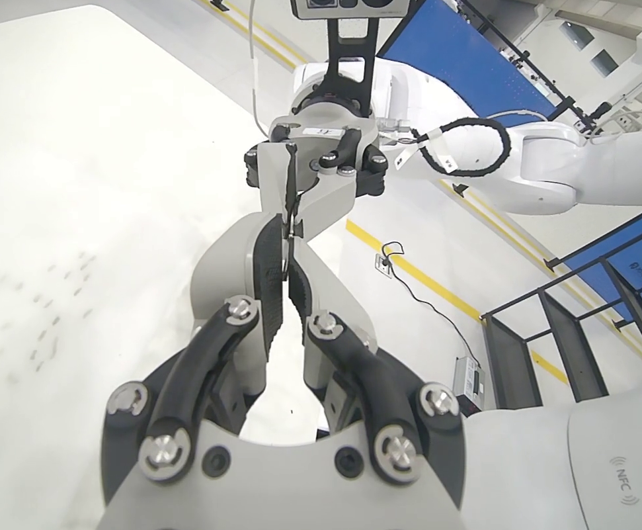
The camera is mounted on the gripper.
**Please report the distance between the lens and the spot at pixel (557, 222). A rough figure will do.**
367 cm

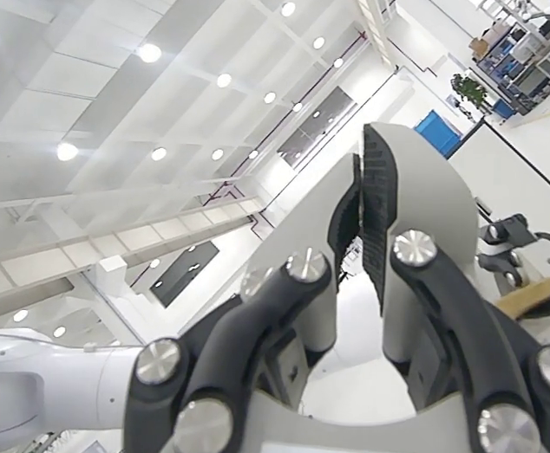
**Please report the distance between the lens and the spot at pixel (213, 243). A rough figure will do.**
699 cm

